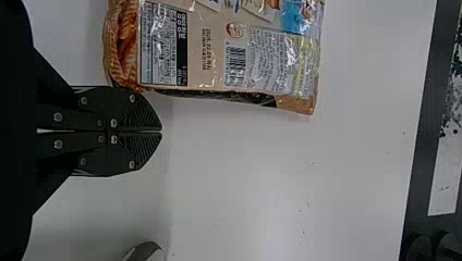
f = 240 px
- What's the real length of the barcode seen at column 236, row 56, longest dimension, in inches? Reply in plain English.
- The estimated length of the barcode seen at column 236, row 56 is 1.3 in.
